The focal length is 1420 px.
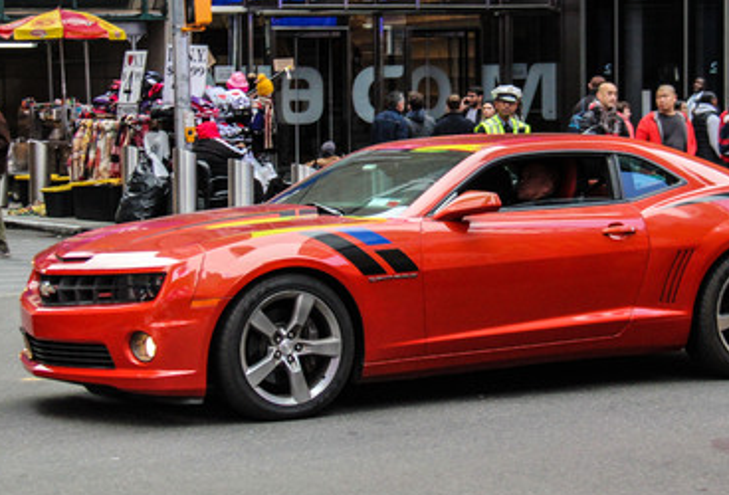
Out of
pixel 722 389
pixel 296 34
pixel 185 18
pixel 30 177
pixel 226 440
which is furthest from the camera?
pixel 296 34

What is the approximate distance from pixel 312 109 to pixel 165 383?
20.1m

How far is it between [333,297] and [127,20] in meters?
22.7

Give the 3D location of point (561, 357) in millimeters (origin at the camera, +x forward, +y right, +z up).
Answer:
(8010, 1110, -618)

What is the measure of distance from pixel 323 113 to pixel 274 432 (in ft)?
66.2

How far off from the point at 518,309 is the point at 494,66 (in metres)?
20.3

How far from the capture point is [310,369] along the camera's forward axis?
7.38 m

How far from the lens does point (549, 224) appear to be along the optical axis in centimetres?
794

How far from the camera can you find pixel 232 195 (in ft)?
57.7

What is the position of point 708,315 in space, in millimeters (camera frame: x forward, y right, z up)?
(8295, 2009, -399)

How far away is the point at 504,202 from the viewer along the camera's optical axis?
8.12m

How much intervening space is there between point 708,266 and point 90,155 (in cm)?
1387

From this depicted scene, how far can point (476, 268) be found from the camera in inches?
300

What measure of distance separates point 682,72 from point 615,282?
53.1 ft

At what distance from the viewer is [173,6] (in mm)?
16959

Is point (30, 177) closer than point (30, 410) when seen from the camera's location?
No

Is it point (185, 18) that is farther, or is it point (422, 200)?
point (185, 18)

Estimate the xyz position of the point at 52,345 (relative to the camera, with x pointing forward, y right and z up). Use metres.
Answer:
(7.32, -1.60, -0.50)

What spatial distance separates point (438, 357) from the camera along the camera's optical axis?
300 inches

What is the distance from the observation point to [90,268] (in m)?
7.18

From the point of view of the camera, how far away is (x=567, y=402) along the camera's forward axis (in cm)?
786

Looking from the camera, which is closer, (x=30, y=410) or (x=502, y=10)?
(x=30, y=410)

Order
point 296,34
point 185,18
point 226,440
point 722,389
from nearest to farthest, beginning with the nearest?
point 226,440 < point 722,389 < point 185,18 < point 296,34
